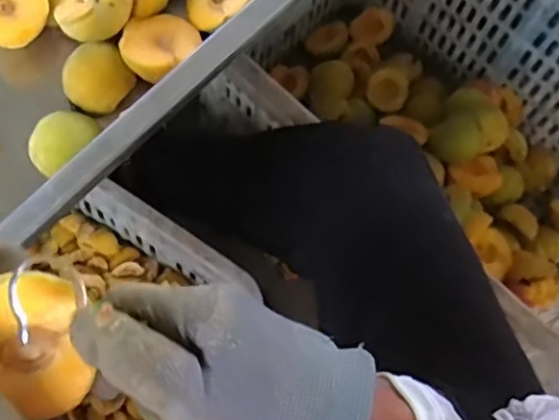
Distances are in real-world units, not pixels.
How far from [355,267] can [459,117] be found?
37.8cm

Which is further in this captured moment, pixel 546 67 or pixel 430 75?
pixel 430 75

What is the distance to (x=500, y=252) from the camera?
843 millimetres

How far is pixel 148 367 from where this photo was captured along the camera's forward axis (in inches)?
9.49

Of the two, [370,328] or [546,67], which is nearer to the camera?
[370,328]

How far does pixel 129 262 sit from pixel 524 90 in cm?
59.2

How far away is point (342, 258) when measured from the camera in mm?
572

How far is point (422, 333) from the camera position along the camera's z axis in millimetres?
536

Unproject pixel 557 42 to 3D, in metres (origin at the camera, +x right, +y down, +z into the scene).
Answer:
(0.331, -0.198, 0.848)

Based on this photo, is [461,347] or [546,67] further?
[546,67]

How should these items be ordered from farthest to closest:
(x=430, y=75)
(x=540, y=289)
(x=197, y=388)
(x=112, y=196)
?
(x=430, y=75) > (x=540, y=289) > (x=112, y=196) > (x=197, y=388)

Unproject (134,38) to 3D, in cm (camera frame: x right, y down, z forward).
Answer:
(-11.4, -13.3, 50.2)

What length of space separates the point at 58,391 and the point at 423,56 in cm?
86.1

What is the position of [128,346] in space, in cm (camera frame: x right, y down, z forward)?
(-5.8, 5.3, 23.9)

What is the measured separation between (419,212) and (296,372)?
0.30 meters

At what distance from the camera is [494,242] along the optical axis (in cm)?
84.0

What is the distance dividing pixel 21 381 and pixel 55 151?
0.27 metres

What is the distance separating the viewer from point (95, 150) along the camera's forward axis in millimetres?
446

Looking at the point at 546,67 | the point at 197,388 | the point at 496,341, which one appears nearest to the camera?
the point at 197,388

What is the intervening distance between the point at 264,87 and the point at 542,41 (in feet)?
1.28

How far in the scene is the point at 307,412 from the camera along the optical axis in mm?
248

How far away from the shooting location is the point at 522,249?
0.89 m

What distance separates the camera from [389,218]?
0.54m
